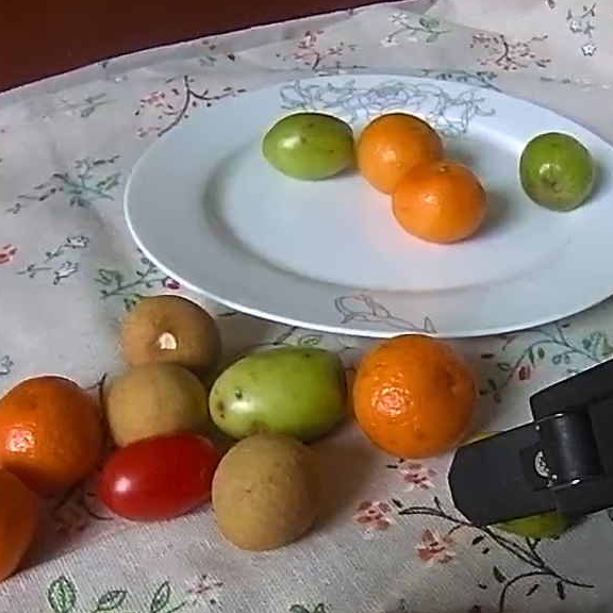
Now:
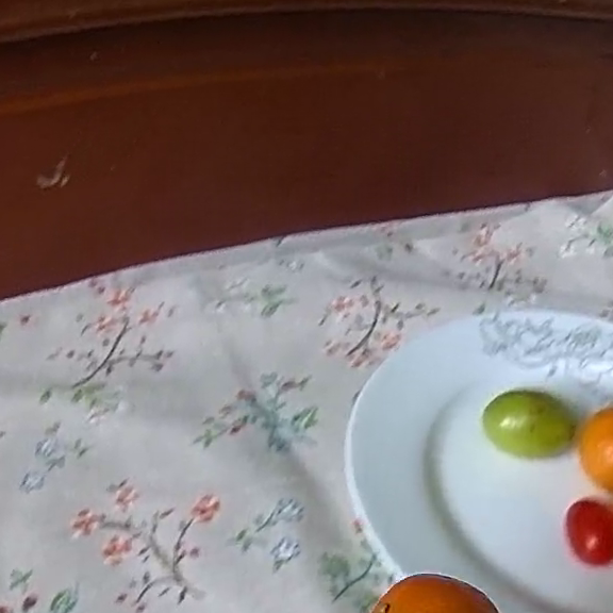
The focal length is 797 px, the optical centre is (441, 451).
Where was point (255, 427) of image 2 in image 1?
[62, 193]
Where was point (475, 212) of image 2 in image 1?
[297, 21]
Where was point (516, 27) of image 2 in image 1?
out of view
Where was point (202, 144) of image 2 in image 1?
out of view
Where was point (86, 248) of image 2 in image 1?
out of view
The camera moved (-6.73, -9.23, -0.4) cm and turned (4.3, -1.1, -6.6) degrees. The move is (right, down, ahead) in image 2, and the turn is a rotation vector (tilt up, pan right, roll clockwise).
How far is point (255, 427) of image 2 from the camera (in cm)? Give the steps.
Same point in image 1: (62, 193)
Lens distortion: too large to triangulate
Estimated depth ≈ 30.7 cm
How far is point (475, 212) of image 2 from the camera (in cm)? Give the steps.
Same point in image 1: (297, 21)
Lens distortion: too large to triangulate
Estimated depth ≈ 43.2 cm
